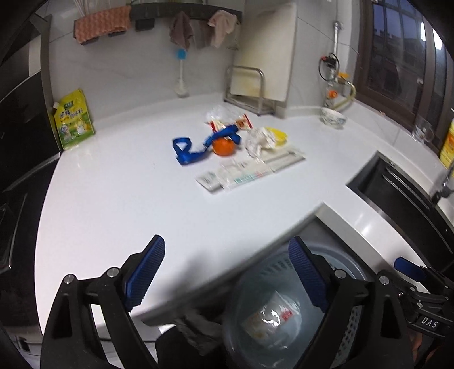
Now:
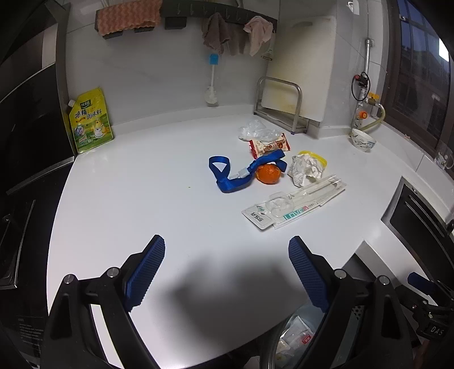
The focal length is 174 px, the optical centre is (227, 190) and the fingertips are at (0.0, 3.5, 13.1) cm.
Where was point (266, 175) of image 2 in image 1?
[220, 148]
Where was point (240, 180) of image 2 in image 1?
[197, 154]
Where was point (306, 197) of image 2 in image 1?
[260, 164]
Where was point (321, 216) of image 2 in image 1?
[274, 181]
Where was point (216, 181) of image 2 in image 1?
[176, 157]
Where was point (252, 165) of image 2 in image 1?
[207, 140]
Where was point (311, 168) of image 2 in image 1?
[266, 139]
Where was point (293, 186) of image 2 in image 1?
[249, 156]
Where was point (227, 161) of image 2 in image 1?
[188, 141]
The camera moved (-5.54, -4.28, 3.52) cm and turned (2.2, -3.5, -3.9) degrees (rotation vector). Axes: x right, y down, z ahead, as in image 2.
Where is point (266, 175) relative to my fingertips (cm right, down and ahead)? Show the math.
In image 1: (220, 148)
Lens distortion: small
Without the rotation = (220, 148) rotated by (-2.2, 3.5, 3.9) degrees = (233, 155)
Disparity in x = 233 - 266 = -33 px
Pixels from centre = 233 - 227 = 6 px
Depth = (focal length * move right - pixels from centre * move ahead) / disparity = (174 * (-5.54) - 6 * 3.52) / (-33) = (-963.96 - 21.12) / (-33) = -985.08 / (-33) = 29.9 cm
Right of the camera = (x - centre x) * depth / focal length = (266 - 227) * 29.9 / 174 = 6.7 cm
Down from the camera = (y - centre y) * depth / focal length = (175 - 190) * 29.9 / 174 = -2.6 cm
Offset = (right, down, depth) - fingertips = (6.7, -2.6, 29.9) - (0.0, 3.5, 13.1) = (6.7, -6.1, 16.8) cm
Is that point where the fingertips would close? no
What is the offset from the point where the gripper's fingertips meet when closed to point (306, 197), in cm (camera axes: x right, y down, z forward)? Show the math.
In image 1: (260, 164)
Lens distortion: too large to triangulate
Estimated depth: about 29.1 cm
Right of the camera: about 14.3 cm
Down from the camera: about 1.2 cm
Offset = (right, down, depth) - fingertips = (14.3, 1.2, 29.1) - (0.0, 3.5, 13.1) = (14.3, -2.3, 16.0) cm
Is that point where the fingertips would close? no
